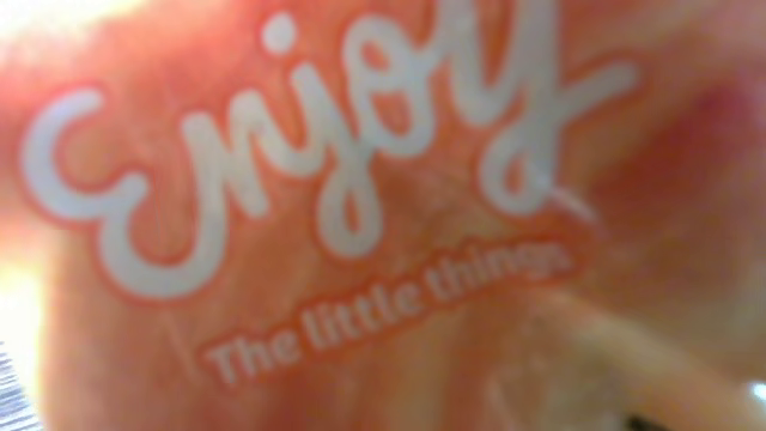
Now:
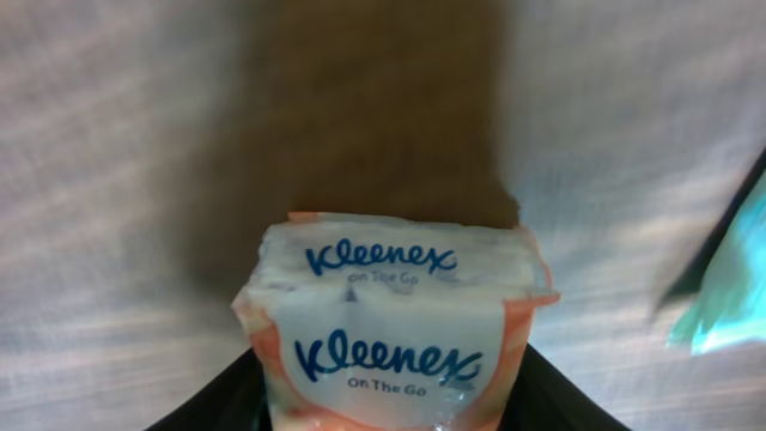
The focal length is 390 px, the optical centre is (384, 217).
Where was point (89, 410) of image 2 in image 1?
out of view
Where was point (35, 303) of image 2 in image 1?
out of view
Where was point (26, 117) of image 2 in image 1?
out of view
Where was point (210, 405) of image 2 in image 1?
on the gripper
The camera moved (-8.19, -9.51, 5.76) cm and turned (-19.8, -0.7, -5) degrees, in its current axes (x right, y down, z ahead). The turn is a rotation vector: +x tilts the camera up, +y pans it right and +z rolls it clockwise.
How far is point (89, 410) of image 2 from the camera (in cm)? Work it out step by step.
Match in image 1: out of view, so can't triangulate
Depth ≈ 11.0 cm
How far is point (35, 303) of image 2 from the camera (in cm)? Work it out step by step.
Match in image 1: out of view, so can't triangulate
Depth ≈ 9.1 cm
